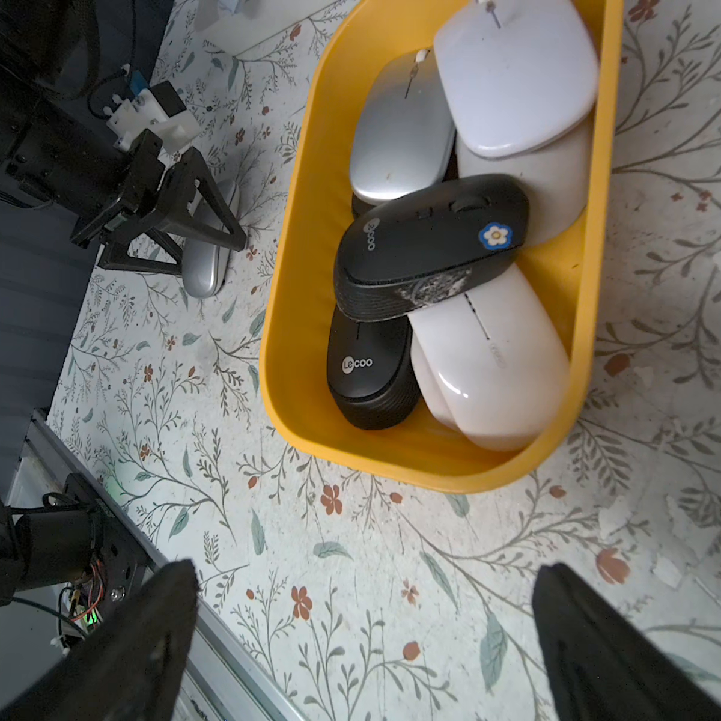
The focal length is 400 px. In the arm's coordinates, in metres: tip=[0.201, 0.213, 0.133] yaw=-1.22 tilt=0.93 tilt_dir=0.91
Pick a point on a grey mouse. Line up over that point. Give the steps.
Grey mouse: pixel (404, 133)
Going straight down, the gripper lands at: (524, 534)
Gap right in the image: about -0.027 m
Gap up in the image: about 0.189 m
Image right, in the arm's axes = (cos(yaw), sin(yaw)) = (cos(-1.22), sin(-1.22)) = (0.344, -0.939)
Image up, in the arm's axes = (-sin(yaw), cos(yaw)) = (0.939, 0.344)
Move = gap right * image right + gap up * image up = -0.027 * (0.344, -0.939) + 0.189 * (0.939, 0.344) = (0.168, 0.090) m
Goal = tip + move = (0.201, 0.213) + (0.168, 0.090) = (0.369, 0.303) m
Distance to move = sqrt(0.168^2 + 0.090^2) = 0.191 m
Lined up to begin with (within 0.02 m)? 0.191 >= 0.02, so no
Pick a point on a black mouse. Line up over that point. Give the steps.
Black mouse: pixel (436, 241)
Going straight down, the gripper lands at: (524, 534)
Gap right in the image: about -0.005 m
Gap up in the image: about 0.114 m
Image right, in the arm's axes = (cos(yaw), sin(yaw)) = (cos(-1.22), sin(-1.22)) = (0.344, -0.939)
Image up, in the arm's axes = (-sin(yaw), cos(yaw)) = (0.939, 0.344)
Move = gap right * image right + gap up * image up = -0.005 * (0.344, -0.939) + 0.114 * (0.939, 0.344) = (0.105, 0.044) m
Goal = tip + move = (0.201, 0.213) + (0.105, 0.044) = (0.306, 0.257) m
Distance to move = sqrt(0.105^2 + 0.044^2) = 0.114 m
Lined up to begin with (within 0.02 m)? 0.114 >= 0.02, so no
